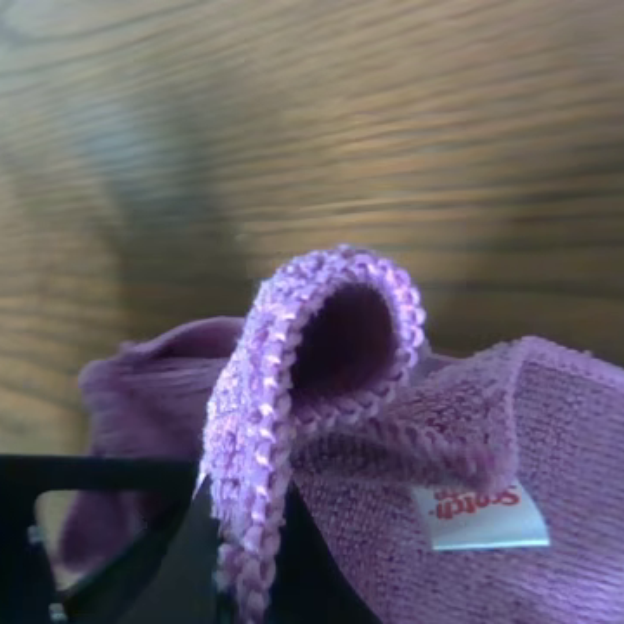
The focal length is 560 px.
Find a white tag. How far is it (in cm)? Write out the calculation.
Pixel: (474, 520)
Edges: (423, 519), (539, 513)
Apparent size = sqrt((539 - 423)**2 + (519 - 513)**2) = 116 px
Physical size ~ 2.5 cm
Depth = focal length * physical size / apparent size = 560 * 2.5 / 116 = 12.1 cm
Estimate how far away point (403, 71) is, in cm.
18.9
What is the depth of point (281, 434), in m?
0.078
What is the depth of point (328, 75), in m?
0.205
